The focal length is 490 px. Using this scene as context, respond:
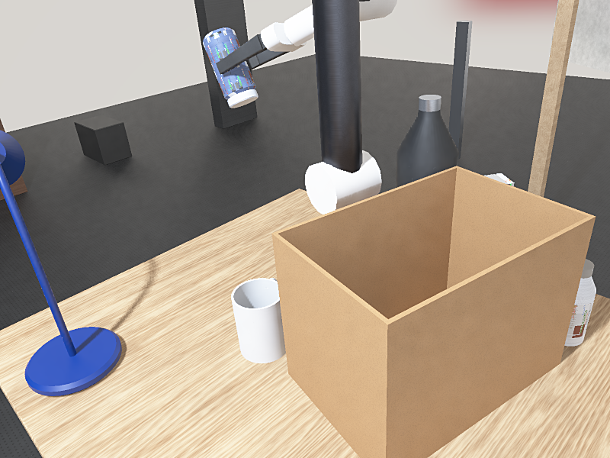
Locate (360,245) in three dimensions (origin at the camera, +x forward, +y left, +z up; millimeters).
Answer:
(642, -72, -21)

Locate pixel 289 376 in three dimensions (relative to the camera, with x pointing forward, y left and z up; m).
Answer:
(0.664, 0.021, -0.199)

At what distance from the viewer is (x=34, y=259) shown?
2.083 feet

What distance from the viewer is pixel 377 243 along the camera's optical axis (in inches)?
25.91

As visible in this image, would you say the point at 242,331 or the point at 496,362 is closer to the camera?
the point at 496,362

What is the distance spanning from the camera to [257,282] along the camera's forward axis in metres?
0.707

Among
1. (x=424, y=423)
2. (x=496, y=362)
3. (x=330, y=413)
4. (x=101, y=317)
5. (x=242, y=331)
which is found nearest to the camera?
(x=424, y=423)

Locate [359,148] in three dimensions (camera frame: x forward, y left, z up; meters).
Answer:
(0.698, -0.077, 0.114)

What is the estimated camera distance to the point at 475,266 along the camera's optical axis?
0.719 metres

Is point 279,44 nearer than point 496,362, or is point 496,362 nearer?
point 496,362

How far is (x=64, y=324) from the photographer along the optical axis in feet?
2.237

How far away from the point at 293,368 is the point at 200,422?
13.2 cm

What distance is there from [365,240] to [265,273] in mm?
292

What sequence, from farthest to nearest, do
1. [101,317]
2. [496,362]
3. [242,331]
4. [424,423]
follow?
1. [101,317]
2. [242,331]
3. [496,362]
4. [424,423]

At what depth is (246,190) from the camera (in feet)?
9.278

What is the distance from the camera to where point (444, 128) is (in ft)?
2.254

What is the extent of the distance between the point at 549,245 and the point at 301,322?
0.280 metres

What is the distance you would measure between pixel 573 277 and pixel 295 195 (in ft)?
2.291

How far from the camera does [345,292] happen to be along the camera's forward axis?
457 mm

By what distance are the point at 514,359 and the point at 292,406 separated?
0.273 meters

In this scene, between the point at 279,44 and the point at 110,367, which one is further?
the point at 279,44

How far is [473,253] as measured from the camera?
0.713 m

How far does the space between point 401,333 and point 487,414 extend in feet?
0.804
